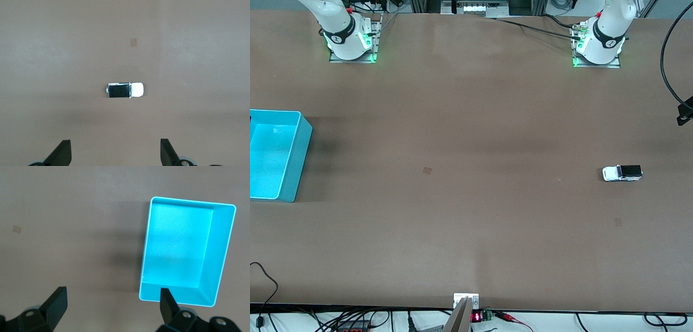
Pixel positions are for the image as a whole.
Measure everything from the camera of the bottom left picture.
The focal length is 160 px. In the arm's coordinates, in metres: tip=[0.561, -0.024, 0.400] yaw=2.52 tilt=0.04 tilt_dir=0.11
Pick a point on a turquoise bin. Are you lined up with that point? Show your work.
Turquoise bin: pixel (178, 245)
Where the gripper would land: (125, 234)
Offset right in the picture ≈ 0.188 m
Offset up in the picture ≈ -0.040 m
Picture right, in the arm's axes = (cos(yaw), sin(yaw)) = (cos(2.52), sin(2.52)) = (-0.813, 0.582)
Picture up, in the arm's axes = (-sin(yaw), cos(yaw)) = (-0.582, -0.813)
Move = offset right · picture right + offset up · picture up = 0.188 · (-0.813, 0.582) + (-0.040) · (-0.582, -0.813) = (-0.130, 0.142) m
New position = tip + move = (0.561, -0.024) + (-0.130, 0.142) = (0.431, 0.118) m
Length of the move = √((-0.130)² + 0.142²) = 0.193 m
Lined up (within 0.02 m)? 0.193 ≥ 0.02, so no
